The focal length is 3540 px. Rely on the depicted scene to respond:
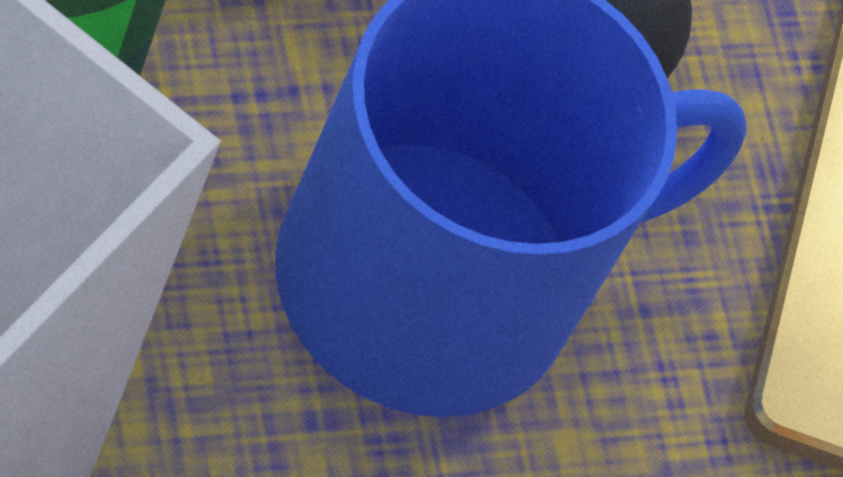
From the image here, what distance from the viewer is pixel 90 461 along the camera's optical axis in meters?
0.923

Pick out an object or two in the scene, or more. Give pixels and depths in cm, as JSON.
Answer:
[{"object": "mug", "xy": [493, 163], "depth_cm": 104.9}]

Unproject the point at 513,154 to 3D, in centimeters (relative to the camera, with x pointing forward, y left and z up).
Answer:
(104.1, -2.7, 2.5)

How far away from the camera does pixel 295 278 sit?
100.2 cm

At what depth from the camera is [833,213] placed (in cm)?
106.3

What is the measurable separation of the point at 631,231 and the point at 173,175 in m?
0.206

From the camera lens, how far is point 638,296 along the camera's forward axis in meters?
1.048

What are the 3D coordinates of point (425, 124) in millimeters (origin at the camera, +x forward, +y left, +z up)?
(1038, -1, 33)

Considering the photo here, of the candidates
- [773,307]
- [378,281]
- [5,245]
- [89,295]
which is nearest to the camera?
[89,295]

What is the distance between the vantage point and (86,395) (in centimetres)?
85.2

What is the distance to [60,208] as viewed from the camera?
83.8 centimetres

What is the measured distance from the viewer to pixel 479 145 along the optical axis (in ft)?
3.428

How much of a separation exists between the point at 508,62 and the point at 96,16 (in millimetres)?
128

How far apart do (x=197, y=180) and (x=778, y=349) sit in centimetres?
29.6

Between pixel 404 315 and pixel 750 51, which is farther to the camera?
pixel 750 51

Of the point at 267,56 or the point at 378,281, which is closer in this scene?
the point at 378,281

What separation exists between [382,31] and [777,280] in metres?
0.167

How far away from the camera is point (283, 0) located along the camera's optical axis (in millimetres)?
1066
